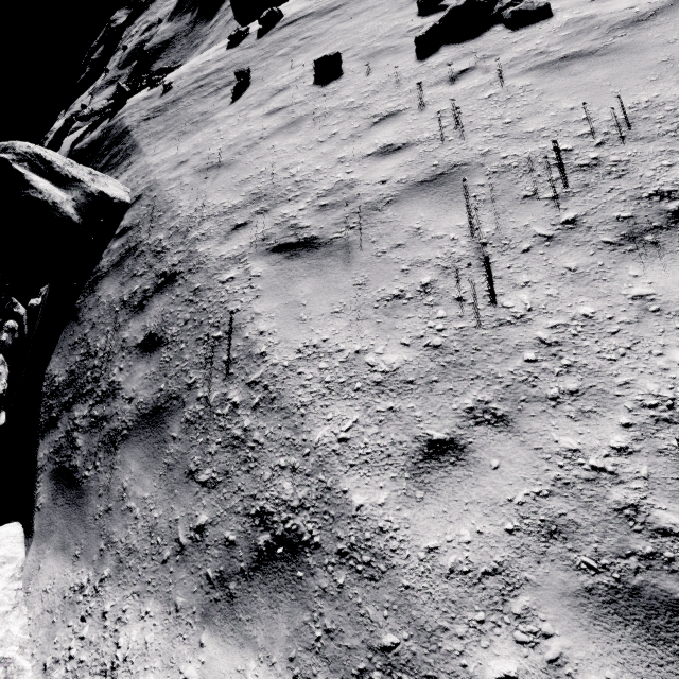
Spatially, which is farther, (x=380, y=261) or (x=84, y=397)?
(x=84, y=397)

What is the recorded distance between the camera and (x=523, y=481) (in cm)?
205

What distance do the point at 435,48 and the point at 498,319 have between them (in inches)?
243

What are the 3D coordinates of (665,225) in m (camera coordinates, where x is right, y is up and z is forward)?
(2.60, 0.91, 2.70)

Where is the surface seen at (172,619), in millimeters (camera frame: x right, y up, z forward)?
(-1313, -2197, 2668)

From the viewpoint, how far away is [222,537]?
2742mm

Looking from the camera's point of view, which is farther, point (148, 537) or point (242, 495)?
point (148, 537)

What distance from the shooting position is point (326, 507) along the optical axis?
2.39m

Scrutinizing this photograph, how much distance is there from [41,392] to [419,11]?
1110 centimetres

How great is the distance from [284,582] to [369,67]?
8424 mm

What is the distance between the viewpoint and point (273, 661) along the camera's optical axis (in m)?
2.18

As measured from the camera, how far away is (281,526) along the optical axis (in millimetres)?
2510

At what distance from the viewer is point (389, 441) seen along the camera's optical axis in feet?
8.00

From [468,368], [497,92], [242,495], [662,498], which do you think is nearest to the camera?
[662,498]

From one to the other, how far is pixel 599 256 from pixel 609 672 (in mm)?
2633

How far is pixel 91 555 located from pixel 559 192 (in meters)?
5.87

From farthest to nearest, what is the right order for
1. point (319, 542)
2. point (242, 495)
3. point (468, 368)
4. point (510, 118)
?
point (510, 118), point (242, 495), point (468, 368), point (319, 542)

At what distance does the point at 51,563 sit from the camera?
371 centimetres

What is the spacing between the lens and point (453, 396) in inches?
97.6

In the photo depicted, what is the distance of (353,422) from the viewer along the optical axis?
261 cm

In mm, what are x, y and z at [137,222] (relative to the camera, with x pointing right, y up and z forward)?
(-4167, 2417, 7000)

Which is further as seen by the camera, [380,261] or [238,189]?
[238,189]

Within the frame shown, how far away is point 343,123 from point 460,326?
4.71 metres
